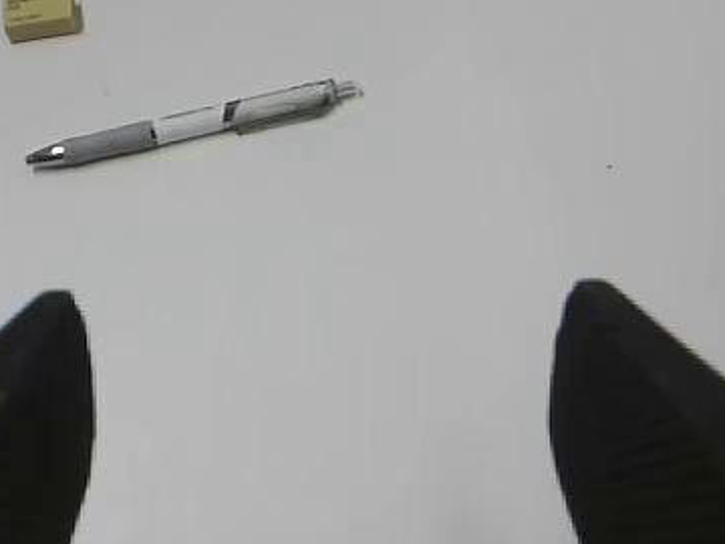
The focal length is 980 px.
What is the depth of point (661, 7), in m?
0.472
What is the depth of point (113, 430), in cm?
34.9
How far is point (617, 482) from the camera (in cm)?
10.0
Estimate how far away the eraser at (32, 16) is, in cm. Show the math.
Physical size ≈ 3.4 cm
Opposite edges: (5, 21), (79, 8)
Size in the image = sqrt((79 - 5)^2 + (21 - 8)^2) = 75 px
Distance = focal length * physical size / size in the image = 980 * 3.4 / 75 = 44.4 cm
